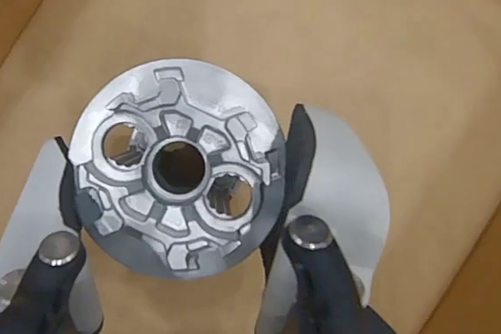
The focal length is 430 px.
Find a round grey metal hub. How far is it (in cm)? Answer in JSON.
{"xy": [173, 170], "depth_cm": 10.7}
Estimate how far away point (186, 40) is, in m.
0.169
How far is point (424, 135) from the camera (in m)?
0.178
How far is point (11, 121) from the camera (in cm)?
16.4
